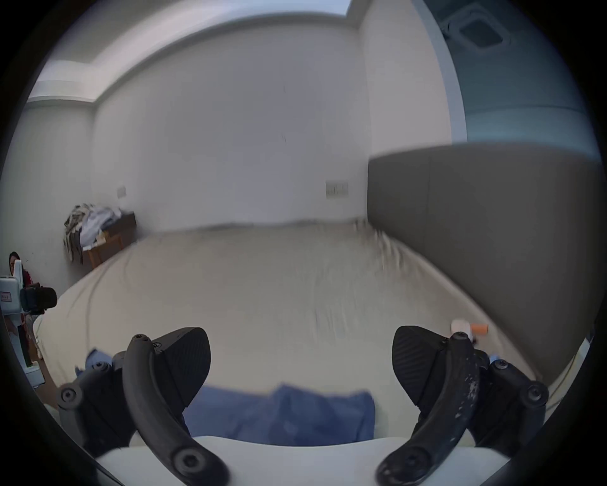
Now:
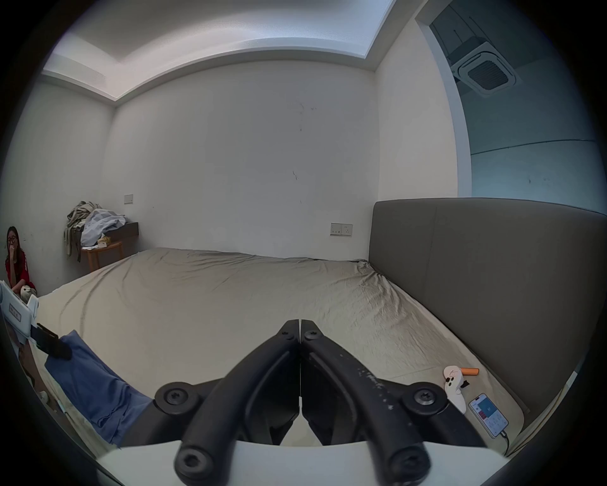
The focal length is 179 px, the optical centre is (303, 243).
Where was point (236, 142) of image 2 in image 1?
[219, 115]
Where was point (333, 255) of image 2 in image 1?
[331, 215]
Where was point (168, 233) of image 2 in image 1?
[164, 218]
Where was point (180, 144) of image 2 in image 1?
[163, 128]
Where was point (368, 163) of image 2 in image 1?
[358, 120]
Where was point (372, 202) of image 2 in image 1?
[366, 158]
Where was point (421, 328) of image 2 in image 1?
[424, 282]
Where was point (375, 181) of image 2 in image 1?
[367, 138]
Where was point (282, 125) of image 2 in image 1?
[264, 92]
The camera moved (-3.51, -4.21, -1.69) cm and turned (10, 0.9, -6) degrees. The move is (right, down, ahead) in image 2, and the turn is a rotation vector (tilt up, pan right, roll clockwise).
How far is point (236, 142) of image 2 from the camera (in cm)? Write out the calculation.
In image 1: (219, 115)
Lens distortion: too large to triangulate
Depth by eye ≈ 123.4 cm
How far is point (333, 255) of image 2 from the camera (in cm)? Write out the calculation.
In image 1: (331, 215)
Lens distortion: small
Corrected for the turn = (331, 215) rotated by (-10, -0.9, 6) degrees = (329, 249)
Shift in y = 249 − 255 = -6 px, too small to triangulate
Depth by eye ≈ 142.4 cm
